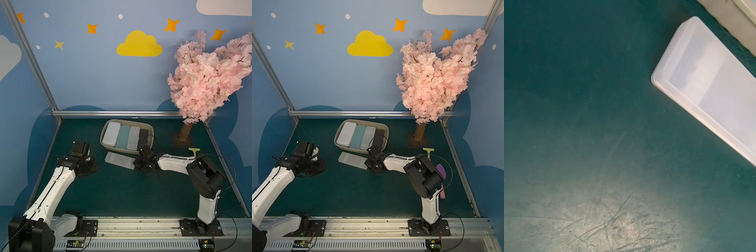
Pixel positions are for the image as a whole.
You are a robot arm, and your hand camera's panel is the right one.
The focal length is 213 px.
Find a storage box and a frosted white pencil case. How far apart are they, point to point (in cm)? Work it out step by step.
Storage box: pixel (743, 24), depth ≈ 20.6 cm
Frosted white pencil case: pixel (726, 94), depth ≈ 22.9 cm
Offset in the image plane ≈ 6.0 cm
Depth offset = 22.9 − 20.6 = 2.3 cm
Total distance = √(offset in the image plane² + depth offset²) = √(6.0² + 2.3²) = 6.4 cm
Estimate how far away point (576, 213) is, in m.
0.204
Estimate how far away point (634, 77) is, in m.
0.208
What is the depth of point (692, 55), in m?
0.209
